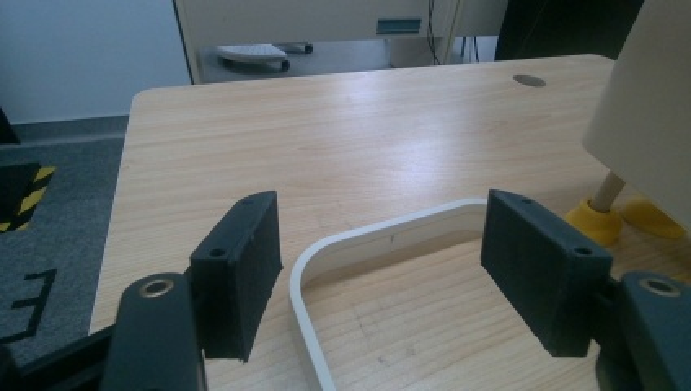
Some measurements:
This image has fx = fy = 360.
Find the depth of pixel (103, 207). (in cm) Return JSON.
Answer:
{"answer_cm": 109.8}
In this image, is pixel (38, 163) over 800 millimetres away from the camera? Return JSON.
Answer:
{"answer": true}
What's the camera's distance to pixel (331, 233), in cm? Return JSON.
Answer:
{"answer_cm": 26.9}
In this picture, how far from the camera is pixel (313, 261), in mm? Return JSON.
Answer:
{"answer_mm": 216}
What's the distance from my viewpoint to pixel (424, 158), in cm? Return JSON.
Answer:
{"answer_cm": 35.4}
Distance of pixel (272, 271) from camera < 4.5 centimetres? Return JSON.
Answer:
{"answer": false}
